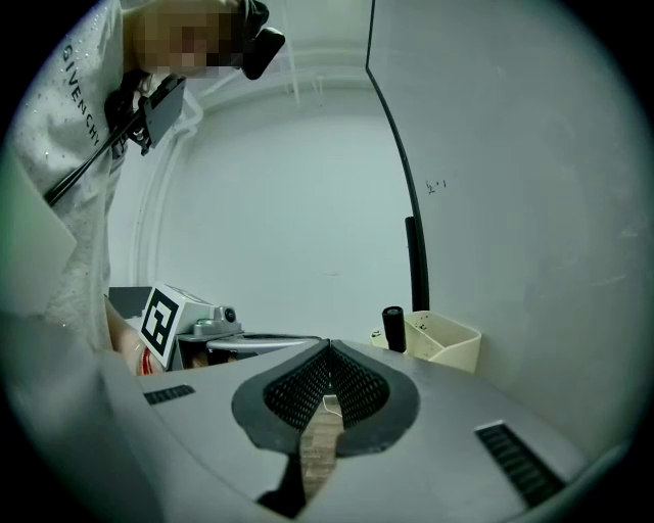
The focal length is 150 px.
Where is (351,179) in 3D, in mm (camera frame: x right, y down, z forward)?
(229, -778, 1393)

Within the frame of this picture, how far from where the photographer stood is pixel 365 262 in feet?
4.278

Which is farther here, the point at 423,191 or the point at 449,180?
the point at 423,191

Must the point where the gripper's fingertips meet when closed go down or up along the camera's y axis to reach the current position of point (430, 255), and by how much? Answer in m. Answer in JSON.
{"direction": "up", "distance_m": 0.059}

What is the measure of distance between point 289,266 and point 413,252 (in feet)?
3.789

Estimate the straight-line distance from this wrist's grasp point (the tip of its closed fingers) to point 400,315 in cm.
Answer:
6.3

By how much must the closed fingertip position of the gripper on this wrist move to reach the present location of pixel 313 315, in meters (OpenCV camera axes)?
(-0.114, 0.423, 1.162)

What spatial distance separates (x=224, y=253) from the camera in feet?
4.358

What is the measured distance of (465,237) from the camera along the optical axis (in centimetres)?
14.5

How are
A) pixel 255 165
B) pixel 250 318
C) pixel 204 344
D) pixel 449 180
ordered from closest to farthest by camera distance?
pixel 204 344
pixel 449 180
pixel 250 318
pixel 255 165

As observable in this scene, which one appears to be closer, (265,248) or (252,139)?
(265,248)

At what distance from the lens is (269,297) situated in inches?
50.58

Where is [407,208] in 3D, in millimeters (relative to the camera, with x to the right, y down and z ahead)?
(766, -485, 1350)

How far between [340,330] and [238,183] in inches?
69.72

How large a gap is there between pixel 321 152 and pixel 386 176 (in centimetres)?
72.2

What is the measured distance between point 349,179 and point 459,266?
4.806 ft

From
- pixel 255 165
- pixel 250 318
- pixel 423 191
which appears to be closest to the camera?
pixel 423 191

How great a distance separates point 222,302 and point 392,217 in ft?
5.932

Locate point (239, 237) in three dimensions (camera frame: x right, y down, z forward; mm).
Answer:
(-831, -207, 1341)

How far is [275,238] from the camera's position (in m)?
1.335

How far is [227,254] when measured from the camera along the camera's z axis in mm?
1327

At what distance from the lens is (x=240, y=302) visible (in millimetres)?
1285

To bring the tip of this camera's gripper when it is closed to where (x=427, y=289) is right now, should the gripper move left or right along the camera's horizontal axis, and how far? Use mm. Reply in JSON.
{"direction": "right", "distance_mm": 175}

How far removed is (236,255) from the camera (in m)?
1.323

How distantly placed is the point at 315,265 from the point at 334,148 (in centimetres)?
125.3

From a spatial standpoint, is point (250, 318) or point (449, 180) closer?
point (449, 180)

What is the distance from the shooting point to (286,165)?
4.666 ft
